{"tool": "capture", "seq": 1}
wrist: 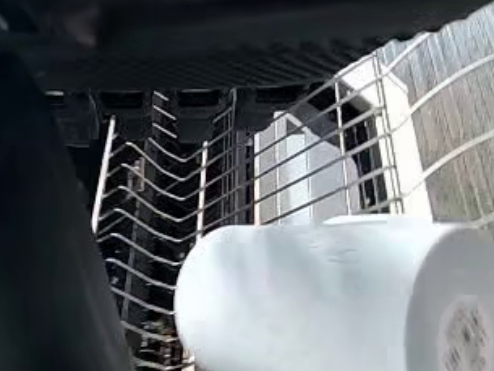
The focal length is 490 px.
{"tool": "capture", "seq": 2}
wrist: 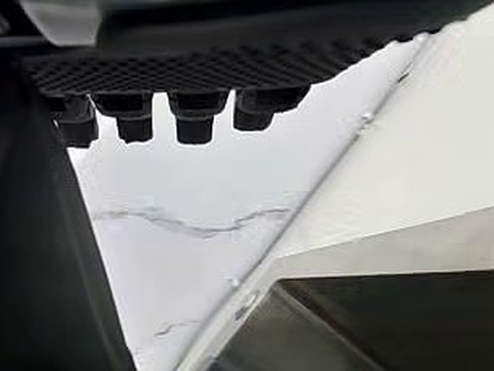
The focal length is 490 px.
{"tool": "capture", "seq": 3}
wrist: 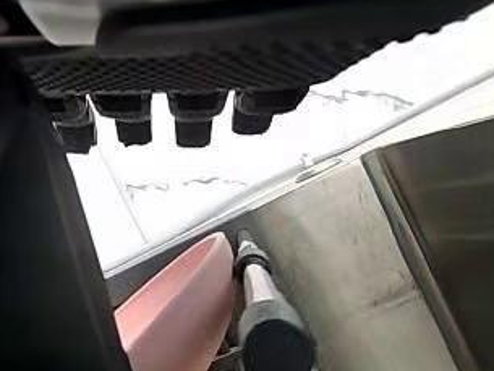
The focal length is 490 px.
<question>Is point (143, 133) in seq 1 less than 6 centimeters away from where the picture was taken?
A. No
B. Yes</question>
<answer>A</answer>
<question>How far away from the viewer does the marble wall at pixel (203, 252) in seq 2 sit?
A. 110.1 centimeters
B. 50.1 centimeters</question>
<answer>B</answer>
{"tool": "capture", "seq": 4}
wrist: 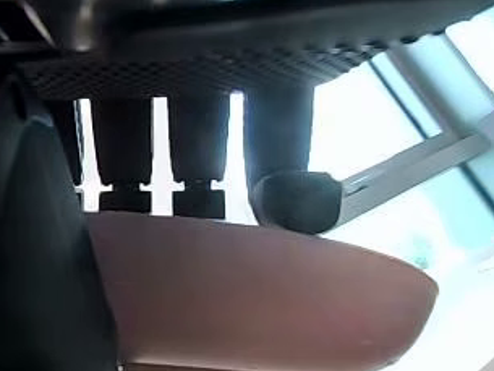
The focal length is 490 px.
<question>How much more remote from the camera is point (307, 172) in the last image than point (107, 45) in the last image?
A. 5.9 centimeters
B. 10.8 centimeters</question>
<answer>A</answer>
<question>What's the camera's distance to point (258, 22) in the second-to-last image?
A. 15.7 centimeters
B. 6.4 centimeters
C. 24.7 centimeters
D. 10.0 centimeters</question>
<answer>B</answer>
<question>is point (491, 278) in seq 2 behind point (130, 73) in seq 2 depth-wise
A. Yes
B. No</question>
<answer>A</answer>
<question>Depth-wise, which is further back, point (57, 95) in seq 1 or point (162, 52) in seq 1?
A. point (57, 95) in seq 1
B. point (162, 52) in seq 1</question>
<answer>A</answer>
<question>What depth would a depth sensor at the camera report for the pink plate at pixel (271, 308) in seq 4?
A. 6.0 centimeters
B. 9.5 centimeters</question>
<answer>B</answer>
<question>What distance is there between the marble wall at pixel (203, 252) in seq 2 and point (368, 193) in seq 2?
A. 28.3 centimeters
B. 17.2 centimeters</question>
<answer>B</answer>
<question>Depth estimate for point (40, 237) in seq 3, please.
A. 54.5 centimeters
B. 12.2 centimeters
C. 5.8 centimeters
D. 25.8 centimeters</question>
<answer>C</answer>
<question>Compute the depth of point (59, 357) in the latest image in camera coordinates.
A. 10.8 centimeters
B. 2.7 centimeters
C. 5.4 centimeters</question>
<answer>C</answer>
